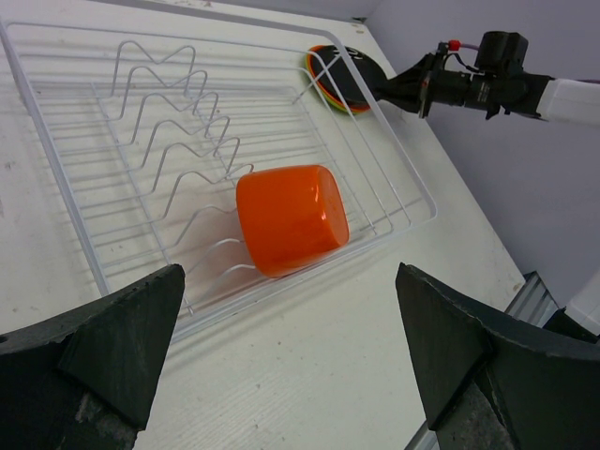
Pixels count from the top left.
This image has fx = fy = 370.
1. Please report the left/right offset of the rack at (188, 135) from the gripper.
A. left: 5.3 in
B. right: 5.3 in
A
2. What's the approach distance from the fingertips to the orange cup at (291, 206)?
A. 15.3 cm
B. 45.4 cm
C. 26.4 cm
A
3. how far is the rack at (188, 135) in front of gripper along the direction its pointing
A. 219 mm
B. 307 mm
B
